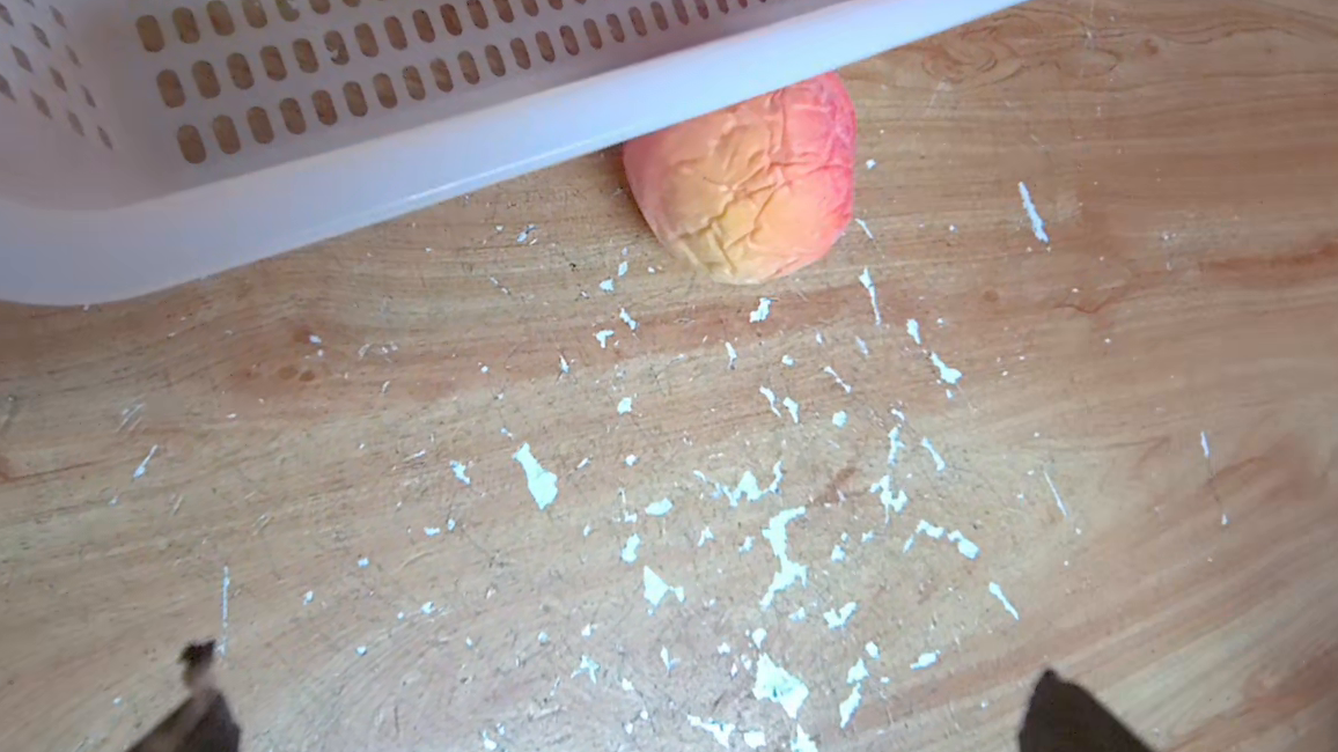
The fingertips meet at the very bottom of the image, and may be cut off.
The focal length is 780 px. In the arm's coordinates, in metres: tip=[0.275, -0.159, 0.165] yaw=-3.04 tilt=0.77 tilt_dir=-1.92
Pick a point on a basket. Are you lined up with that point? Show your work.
Basket: at (78, 125)
Where the gripper would land if lowered straight down: (407, 574)
Offset right in the image ≈ -0.087 m
Offset up in the image ≈ 0.104 m
Image right, in the arm's axes = (cos(yaw), sin(yaw)) = (cos(-3.04), sin(-3.04)) = (-0.995, -0.101)
Image up, in the arm's axes = (-sin(yaw), cos(yaw)) = (0.101, -0.995)
Move = offset right × image right + offset up × image up = -0.087 × (-0.995, -0.101) + 0.104 × (0.101, -0.995) = (0.097, -0.095) m
New position = tip + move = (0.275, -0.159) + (0.097, -0.095) = (0.372, -0.254) m
Length of the move = √(0.097² + (-0.095)²) = 0.136 m
Lined up (within 0.02 m)? 0.136 ≥ 0.02, so no
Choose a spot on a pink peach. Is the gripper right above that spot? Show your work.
Pink peach: at (742, 183)
Where the gripper would land if lowered straight down: (407, 574)
Offset right in the image ≈ 0.081 m
Offset up in the image ≈ 0.104 m
Image right, in the arm's axes = (cos(yaw), sin(yaw)) = (cos(-3.04), sin(-3.04)) = (-0.995, -0.101)
Image up, in the arm's axes = (-sin(yaw), cos(yaw)) = (0.101, -0.995)
Move = offset right × image right + offset up × image up = 0.081 × (-0.995, -0.101) + 0.104 × (0.101, -0.995) = (-0.070, -0.112) m
New position = tip + move = (0.275, -0.159) + (-0.070, -0.112) = (0.205, -0.271) m
Length of the move = √((-0.070)² + (-0.112)²) = 0.132 m
Lined up (within 0.02 m)? 0.132 ≥ 0.02, so no
